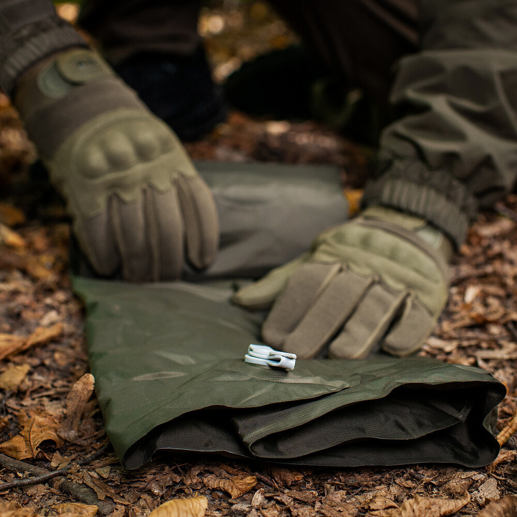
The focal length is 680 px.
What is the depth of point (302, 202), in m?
0.728
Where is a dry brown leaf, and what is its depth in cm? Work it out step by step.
Position in the image: (76, 406)
Edge pixels: (64, 439), (87, 373)
Size in the image = √((87 - 64)² + (439 - 373)²) = 70 px
Actual size ≈ 5.5 cm
Distance = focal length × actual size / size in the image = 680 × 5.5 / 70 = 53.4 cm
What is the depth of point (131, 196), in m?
0.653
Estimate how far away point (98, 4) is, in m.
0.878
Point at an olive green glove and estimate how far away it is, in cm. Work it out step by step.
Position in the image: (117, 170)
Edge pixels: (45, 61), (181, 268)
Size in the image = √((181 - 45)² + (268 - 61)²) = 248 px
Actual size ≈ 24.2 cm
Distance = focal length × actual size / size in the image = 680 × 24.2 / 248 = 66.4 cm
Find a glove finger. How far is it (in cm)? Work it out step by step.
Position in the image: (198, 219)
Edge pixels: (191, 177), (206, 266)
Size in the image = √((206 - 191)² + (266 - 177)²) = 90 px
Actual size ≈ 9.0 cm
Distance = focal length × actual size / size in the image = 680 × 9.0 / 90 = 68.0 cm
